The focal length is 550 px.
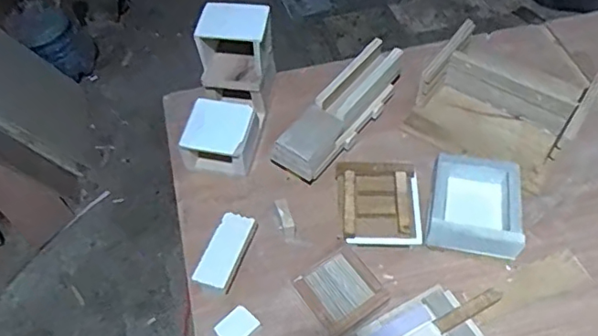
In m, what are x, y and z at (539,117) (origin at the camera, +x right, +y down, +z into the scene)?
(0.411, -0.086, 0.934)

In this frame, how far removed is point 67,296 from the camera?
149.6cm

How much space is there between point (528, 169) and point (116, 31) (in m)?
1.530

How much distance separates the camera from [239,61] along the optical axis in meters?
0.944

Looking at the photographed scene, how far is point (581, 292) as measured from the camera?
0.789 meters

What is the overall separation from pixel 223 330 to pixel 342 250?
0.672 feet

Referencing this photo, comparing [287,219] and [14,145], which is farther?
[14,145]

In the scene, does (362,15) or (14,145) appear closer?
(14,145)

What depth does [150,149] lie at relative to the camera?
1730mm

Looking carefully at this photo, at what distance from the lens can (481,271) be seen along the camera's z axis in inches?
31.77

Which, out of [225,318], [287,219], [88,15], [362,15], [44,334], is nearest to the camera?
[225,318]

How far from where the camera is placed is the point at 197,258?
801 millimetres

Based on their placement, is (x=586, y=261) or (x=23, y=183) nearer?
(x=586, y=261)

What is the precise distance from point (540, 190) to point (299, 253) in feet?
1.332

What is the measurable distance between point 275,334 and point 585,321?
0.433m

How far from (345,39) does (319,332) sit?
1613mm

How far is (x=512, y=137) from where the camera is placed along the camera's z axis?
945 millimetres

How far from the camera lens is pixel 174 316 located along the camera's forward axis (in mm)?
1459

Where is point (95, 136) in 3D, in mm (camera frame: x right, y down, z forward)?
(-631, -98, 1698)

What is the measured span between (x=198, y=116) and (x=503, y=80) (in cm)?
52.0

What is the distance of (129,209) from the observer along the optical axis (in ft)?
5.485

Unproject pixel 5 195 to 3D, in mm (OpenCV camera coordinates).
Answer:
(-803, 76, 1502)

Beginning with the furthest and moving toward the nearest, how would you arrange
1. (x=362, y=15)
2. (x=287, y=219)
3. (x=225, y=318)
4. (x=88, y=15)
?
(x=362, y=15) > (x=88, y=15) > (x=287, y=219) > (x=225, y=318)
